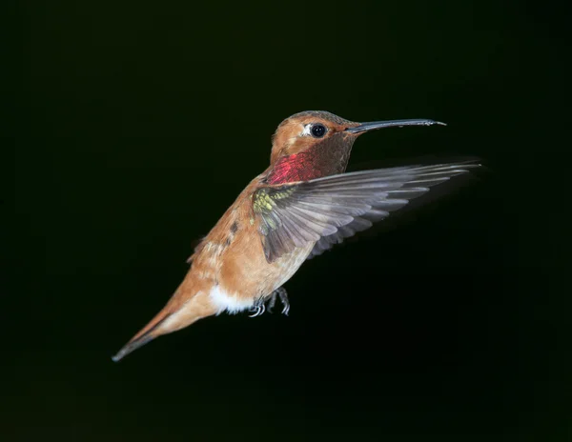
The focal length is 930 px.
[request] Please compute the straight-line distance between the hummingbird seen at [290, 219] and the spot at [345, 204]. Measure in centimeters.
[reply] About 1.1 centimeters.
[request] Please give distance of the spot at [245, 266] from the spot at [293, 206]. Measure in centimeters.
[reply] Approximately 2.2 centimeters.
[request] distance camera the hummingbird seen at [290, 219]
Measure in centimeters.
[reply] It's roughly 16.6 centimeters from the lens.
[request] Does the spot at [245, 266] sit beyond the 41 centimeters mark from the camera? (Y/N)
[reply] N.
